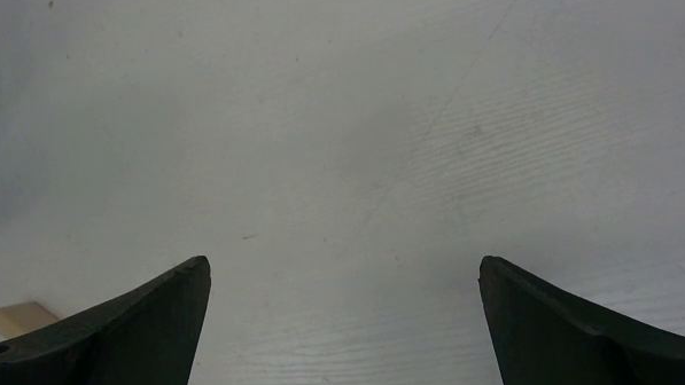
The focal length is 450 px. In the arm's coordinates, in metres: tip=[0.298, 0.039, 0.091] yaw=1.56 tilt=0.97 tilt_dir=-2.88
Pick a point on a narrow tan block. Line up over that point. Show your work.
Narrow tan block: at (14, 321)
Going straight down, the gripper lands at: (416, 243)
Gap right in the image ≈ -0.280 m
Gap up in the image ≈ -0.059 m
Image right, in the arm's axes = (cos(yaw), sin(yaw)) = (cos(1.56), sin(1.56)) = (0.011, 1.000)
Image up, in the arm's axes = (-sin(yaw), cos(yaw)) = (-1.000, 0.011)
Move = gap right · image right + gap up · image up = -0.280 · (0.011, 1.000) + (-0.059) · (-1.000, 0.011) = (0.056, -0.281) m
Goal = tip + move = (0.298, 0.039) + (0.056, -0.281) = (0.354, -0.242) m
Distance to move = √(0.056² + (-0.281)²) = 0.287 m
Lined up before moving (within 0.02 m)? 0.287 ≥ 0.02, so no
